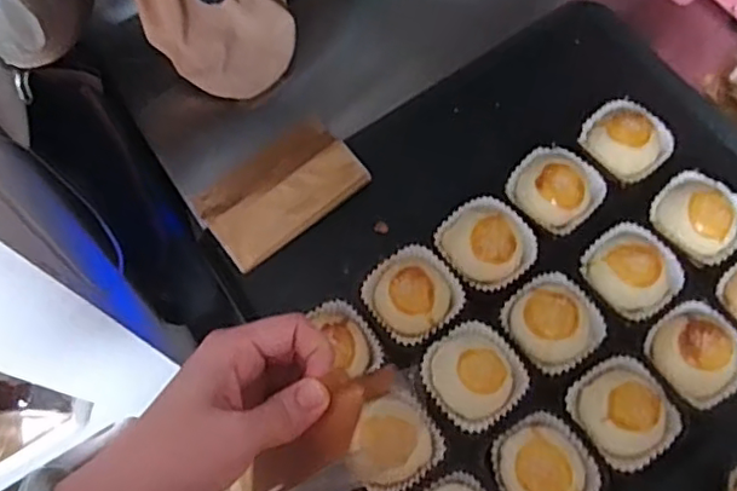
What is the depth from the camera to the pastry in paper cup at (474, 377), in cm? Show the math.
Edges: (442, 336), (506, 416)
Actual span parallel to the image plane ≈ 7.3 cm
Apparent span = √((506 - 442)² + (416 - 336)²) = 102 px
Focal length ≈ 700 px
Depth = focal length × actual span / apparent span = 700 × 7.3 / 102 = 50.1 cm
